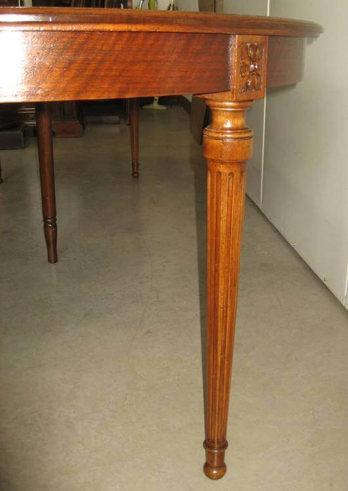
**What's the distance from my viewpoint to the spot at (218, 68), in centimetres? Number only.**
127.6

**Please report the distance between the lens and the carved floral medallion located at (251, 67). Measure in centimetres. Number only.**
130.6

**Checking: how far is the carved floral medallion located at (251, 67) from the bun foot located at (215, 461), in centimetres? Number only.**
69.5

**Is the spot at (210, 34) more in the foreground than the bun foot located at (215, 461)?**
yes

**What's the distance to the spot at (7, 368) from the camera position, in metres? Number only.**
1.920

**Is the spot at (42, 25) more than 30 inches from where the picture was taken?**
yes

